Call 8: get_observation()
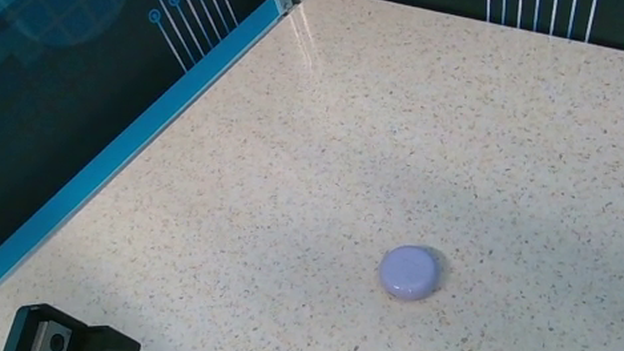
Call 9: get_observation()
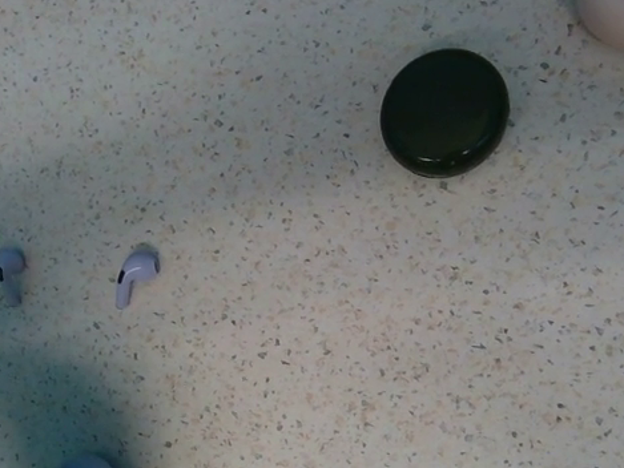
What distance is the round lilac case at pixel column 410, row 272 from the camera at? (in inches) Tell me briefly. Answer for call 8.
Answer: About 17.3 inches.
